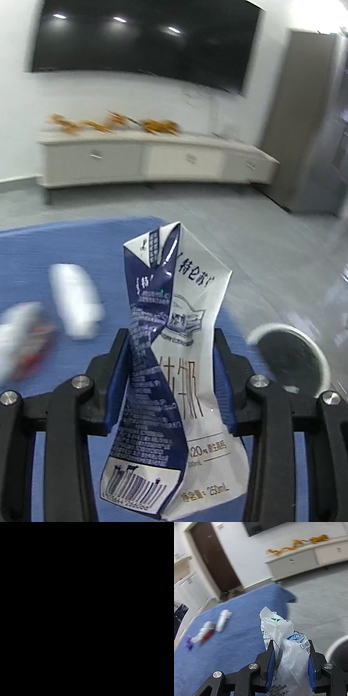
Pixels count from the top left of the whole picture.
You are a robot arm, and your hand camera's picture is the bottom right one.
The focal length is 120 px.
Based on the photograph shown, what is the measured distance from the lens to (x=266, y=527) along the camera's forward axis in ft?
4.54

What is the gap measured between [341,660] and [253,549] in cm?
176.8

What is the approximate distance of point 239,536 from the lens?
5.200ft

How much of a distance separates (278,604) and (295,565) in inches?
47.03

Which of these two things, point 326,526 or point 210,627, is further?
point 326,526

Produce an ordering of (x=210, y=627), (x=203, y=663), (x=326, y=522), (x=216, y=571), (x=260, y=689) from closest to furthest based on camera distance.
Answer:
(x=260, y=689) < (x=203, y=663) < (x=210, y=627) < (x=326, y=522) < (x=216, y=571)

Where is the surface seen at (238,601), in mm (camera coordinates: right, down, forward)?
(-109, -36, 564)

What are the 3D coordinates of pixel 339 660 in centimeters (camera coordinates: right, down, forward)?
(30.7, 21.2, 37.9)

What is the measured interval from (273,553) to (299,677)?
170.7 centimetres

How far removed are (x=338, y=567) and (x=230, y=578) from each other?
7.424ft

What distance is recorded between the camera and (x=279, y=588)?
0.49m

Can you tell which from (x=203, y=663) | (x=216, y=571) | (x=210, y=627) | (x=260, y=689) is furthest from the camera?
(x=216, y=571)

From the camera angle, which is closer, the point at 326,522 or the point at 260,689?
the point at 260,689

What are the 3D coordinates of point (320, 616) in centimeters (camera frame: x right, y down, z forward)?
(45.7, 5.9, 85.4)

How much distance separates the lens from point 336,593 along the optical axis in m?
0.97

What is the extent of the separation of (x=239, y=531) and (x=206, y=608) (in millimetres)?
1812

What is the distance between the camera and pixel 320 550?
122.8 centimetres

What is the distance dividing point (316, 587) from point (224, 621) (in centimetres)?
111.6

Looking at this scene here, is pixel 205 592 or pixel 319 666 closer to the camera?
pixel 319 666

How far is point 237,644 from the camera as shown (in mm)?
311

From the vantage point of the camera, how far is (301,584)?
1.41 metres

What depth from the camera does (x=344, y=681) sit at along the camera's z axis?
49 mm

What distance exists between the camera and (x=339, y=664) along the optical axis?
385mm
